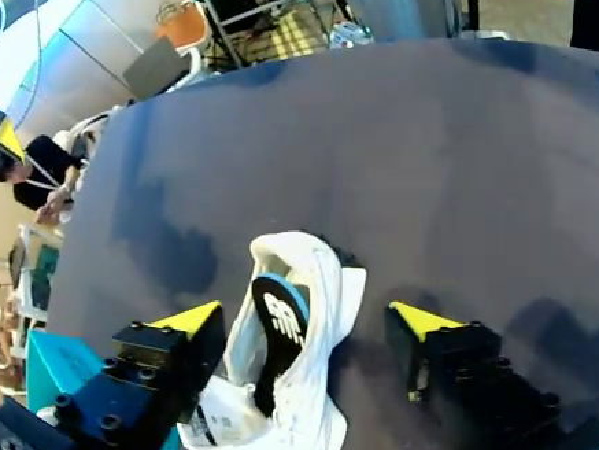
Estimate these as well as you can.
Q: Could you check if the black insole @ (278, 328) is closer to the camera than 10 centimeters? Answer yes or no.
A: No.
